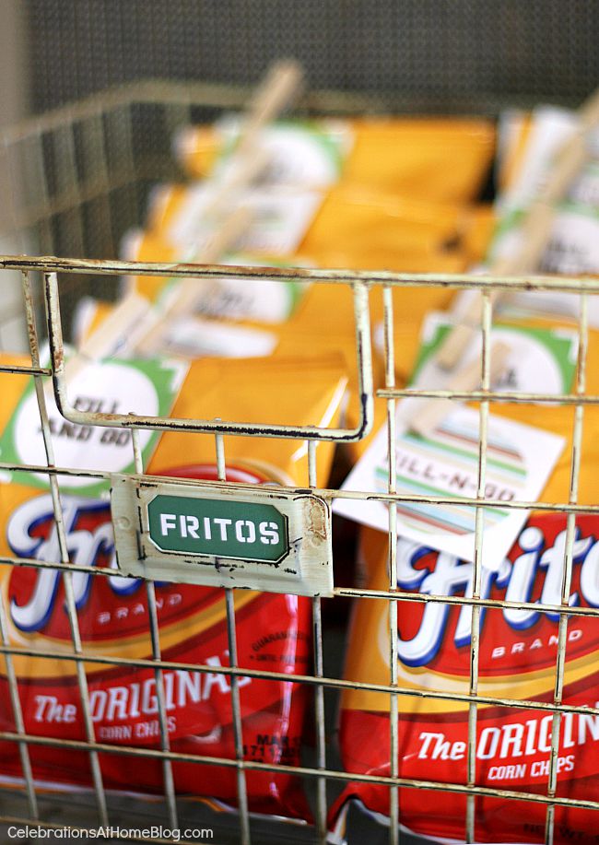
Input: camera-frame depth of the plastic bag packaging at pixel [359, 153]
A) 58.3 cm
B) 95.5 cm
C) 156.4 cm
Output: A) 58.3 cm
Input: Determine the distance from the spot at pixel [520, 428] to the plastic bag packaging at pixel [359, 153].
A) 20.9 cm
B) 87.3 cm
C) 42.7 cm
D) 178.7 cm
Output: A) 20.9 cm
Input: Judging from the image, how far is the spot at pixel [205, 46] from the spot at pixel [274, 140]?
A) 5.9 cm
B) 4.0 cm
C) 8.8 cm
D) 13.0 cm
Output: C) 8.8 cm
